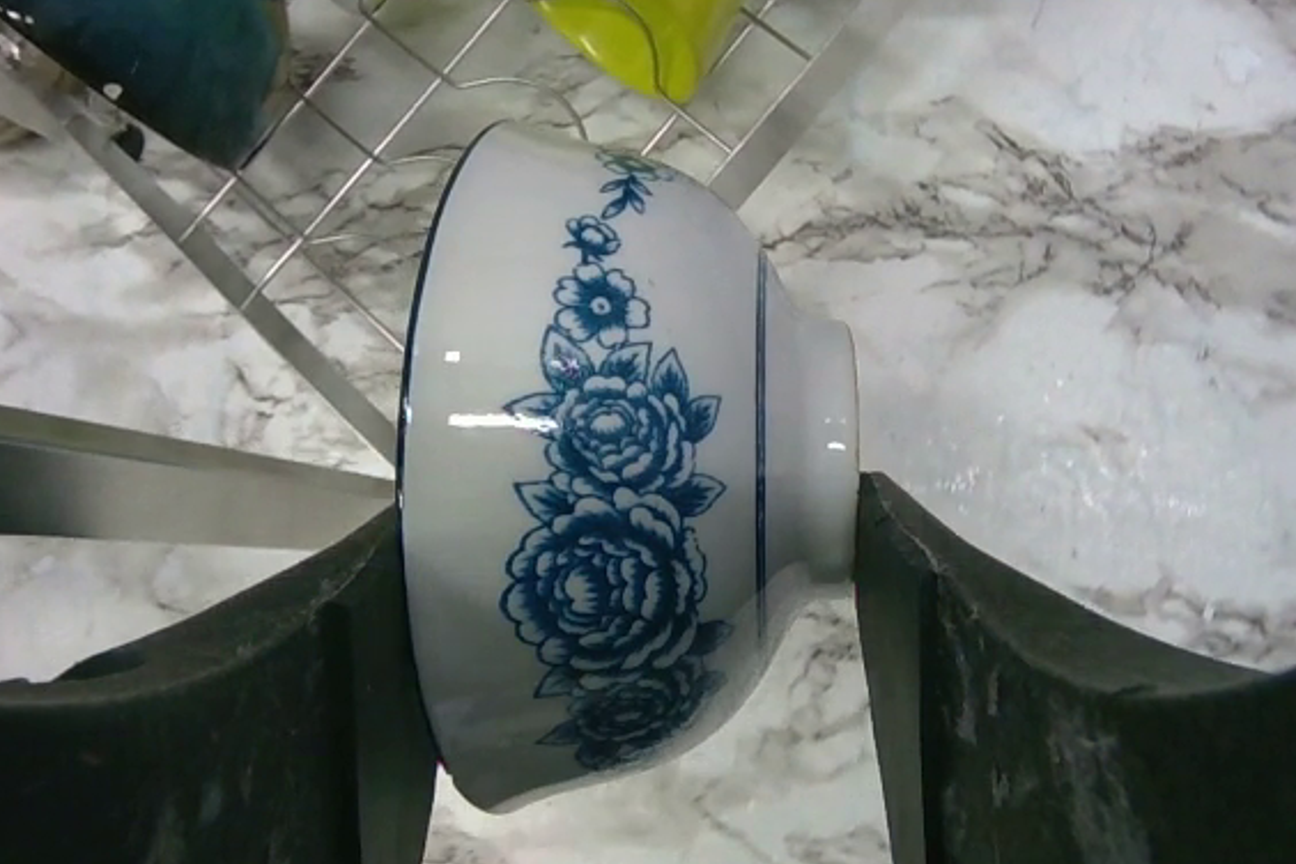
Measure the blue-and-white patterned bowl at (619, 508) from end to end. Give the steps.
Physical size ≈ 8.9 cm
Edge pixels: (628, 157), (628, 773)
Size in pixels = 773 − 157 = 616 px
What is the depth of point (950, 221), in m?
0.31
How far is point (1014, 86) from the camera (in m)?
0.32
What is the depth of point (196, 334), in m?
0.38
